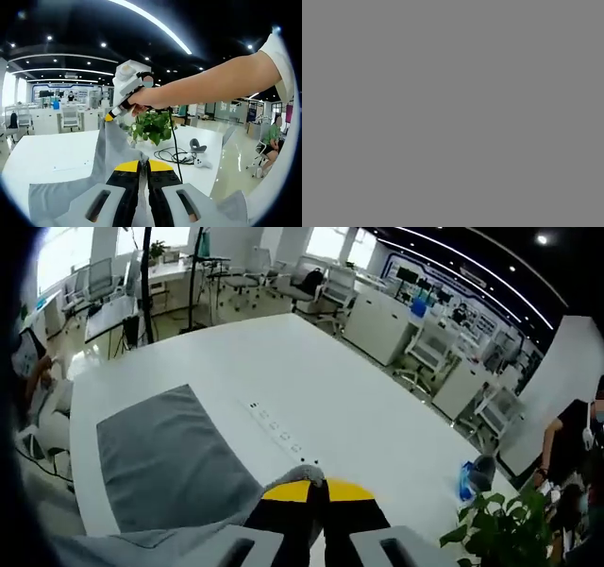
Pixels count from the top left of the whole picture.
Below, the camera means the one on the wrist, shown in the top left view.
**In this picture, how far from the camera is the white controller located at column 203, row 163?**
around 0.50 m

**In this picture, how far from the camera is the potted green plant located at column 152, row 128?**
around 0.74 m

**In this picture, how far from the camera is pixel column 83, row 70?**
around 4.07 m

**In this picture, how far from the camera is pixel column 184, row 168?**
around 0.53 m

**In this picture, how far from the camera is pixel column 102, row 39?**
around 2.13 m

